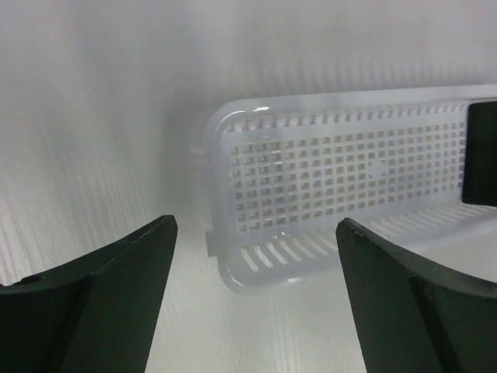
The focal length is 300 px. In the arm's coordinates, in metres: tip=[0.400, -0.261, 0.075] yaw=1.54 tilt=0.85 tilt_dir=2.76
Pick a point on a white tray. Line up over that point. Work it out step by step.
White tray: at (299, 163)
Spot straight below the gripper: (226, 210)
Offset right in the picture: about 0.051 m
Offset up in the picture: about 0.030 m
Picture right, in the arm's axes = (cos(yaw), sin(yaw)) = (cos(1.54), sin(1.54)) = (0.031, 1.000)
Picture up, in the arm's axes = (-sin(yaw), cos(yaw)) = (-1.000, 0.031)
Move = offset right * picture right + offset up * picture up = 0.051 * (0.031, 1.000) + 0.030 * (-1.000, 0.031) = (-0.028, 0.052) m
Target = tip + move = (0.400, -0.261) + (-0.028, 0.052) = (0.372, -0.209) m
Length of the move = sqrt((-0.028)^2 + 0.052^2) = 0.059 m
Lined up before the move (within 0.02 m)? 0.059 >= 0.02, so no
